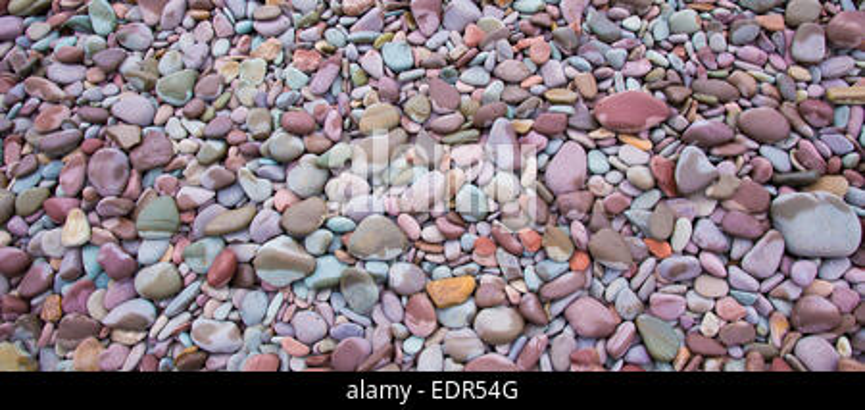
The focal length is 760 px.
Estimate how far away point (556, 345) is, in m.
0.901
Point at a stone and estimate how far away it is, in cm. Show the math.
Pixel: (815, 224)
Edges: (771, 208), (860, 239)
Span in the image = sqrt((860 - 771)^2 + (239 - 208)^2) = 94 px
Real span: about 11.5 cm
Distance = focal length * real span / span in the image = 760 * 11.5 / 94 = 93.0 cm
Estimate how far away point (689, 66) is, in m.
1.055
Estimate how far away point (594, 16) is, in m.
1.100
